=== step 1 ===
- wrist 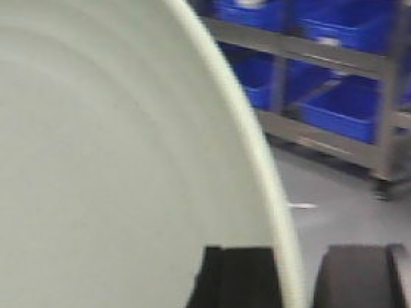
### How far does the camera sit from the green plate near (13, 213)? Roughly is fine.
About 19 cm.

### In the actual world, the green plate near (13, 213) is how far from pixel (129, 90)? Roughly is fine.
About 5 cm.

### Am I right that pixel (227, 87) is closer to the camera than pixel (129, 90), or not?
Yes.

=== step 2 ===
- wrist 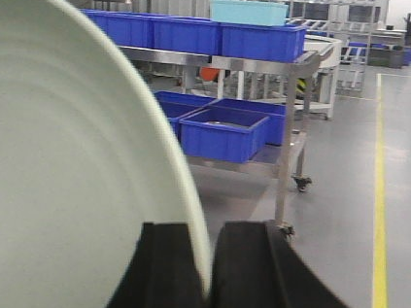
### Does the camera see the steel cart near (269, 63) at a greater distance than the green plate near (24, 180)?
Yes.

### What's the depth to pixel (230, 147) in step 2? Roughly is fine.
About 228 cm.

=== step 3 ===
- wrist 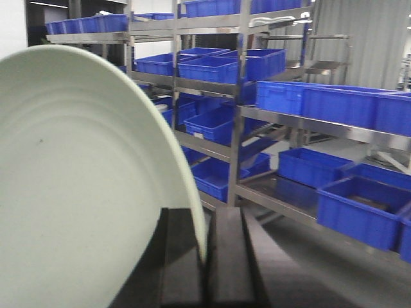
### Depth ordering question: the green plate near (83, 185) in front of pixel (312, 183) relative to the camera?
Yes.

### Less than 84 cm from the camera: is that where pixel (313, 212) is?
No.

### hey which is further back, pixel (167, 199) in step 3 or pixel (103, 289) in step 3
Pixel (103, 289) in step 3.

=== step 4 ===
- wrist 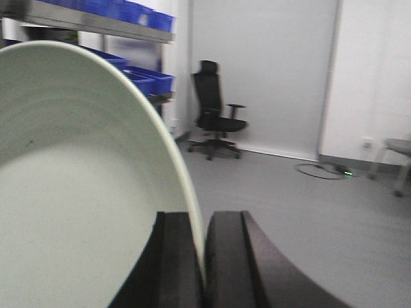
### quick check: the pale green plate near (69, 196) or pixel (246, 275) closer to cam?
Pixel (246, 275).

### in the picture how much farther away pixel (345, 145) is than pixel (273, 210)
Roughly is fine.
About 82 cm.

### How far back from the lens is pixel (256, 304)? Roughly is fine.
About 8 cm.

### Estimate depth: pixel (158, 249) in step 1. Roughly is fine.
About 16 cm.

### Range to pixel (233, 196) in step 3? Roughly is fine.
About 215 cm.

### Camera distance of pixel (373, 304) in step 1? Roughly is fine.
About 10 cm.

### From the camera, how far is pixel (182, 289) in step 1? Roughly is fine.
About 16 cm.

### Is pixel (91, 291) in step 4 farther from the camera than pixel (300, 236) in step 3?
No.

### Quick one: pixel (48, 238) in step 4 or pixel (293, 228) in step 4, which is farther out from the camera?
Pixel (293, 228) in step 4.

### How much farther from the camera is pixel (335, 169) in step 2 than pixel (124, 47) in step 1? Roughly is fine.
312 cm.

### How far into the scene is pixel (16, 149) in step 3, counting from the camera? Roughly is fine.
About 19 cm.

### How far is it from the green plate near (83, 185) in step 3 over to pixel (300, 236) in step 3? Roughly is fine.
About 218 cm.

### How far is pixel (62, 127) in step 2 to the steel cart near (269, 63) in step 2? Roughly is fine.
About 203 cm.

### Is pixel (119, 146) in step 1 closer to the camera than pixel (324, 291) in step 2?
No.

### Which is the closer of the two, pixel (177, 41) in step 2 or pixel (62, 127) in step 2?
Pixel (62, 127) in step 2.

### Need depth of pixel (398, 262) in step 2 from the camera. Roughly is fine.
About 220 cm.

